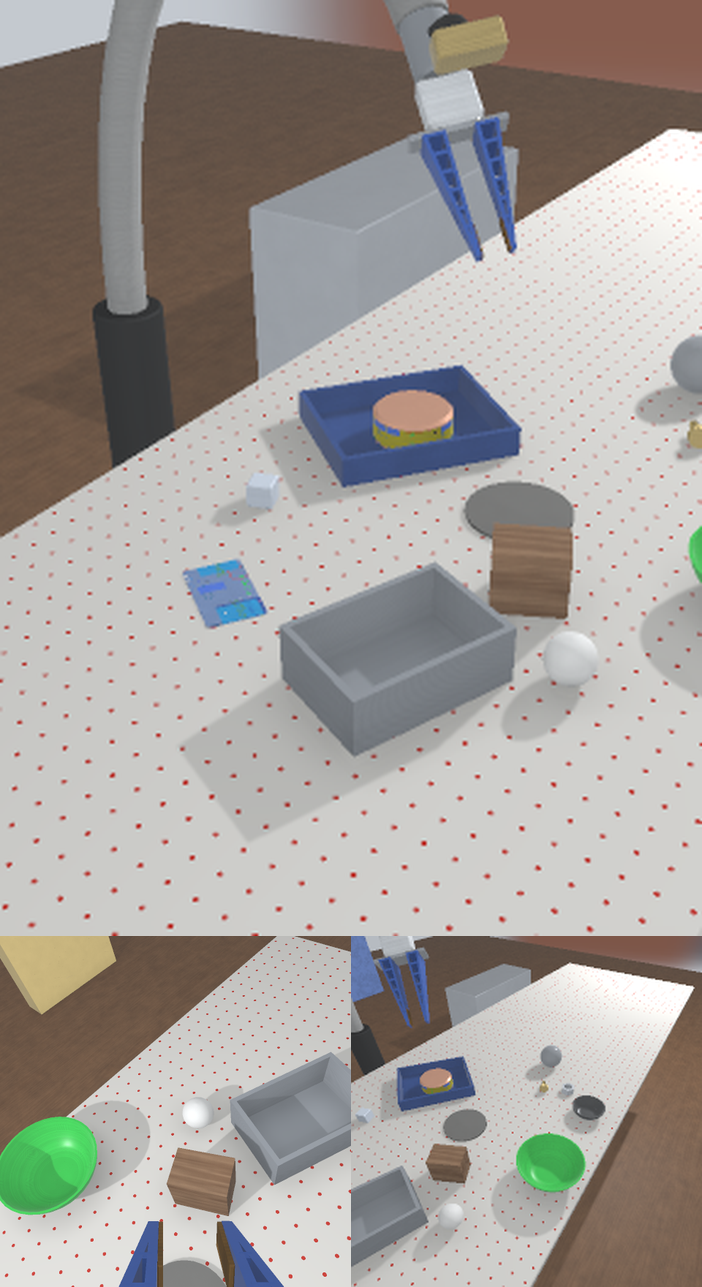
Distance of the ball located at (198, 1112) from the lens?

Approx. 45.7 cm.

Distance of the spot at (330, 1284) from the lens?

Approx. 35.9 cm.

Distance of the bowl located at (46, 1165) from the lens?

Approx. 48.9 cm.

Distance of the bin located at (306, 1116) from the lens?

Approx. 47.0 cm.

Distance of the block located at (202, 1181) from the lens?

Approx. 37.8 cm.

Distance of the spot at (127, 965) from the lens?

Approx. 205.3 cm.

Pick the farther one: the spot at (238, 1085) or the spot at (205, 1202).

The spot at (238, 1085).

What's the camera's distance to the spot at (94, 1054)?

Approx. 166.5 cm.

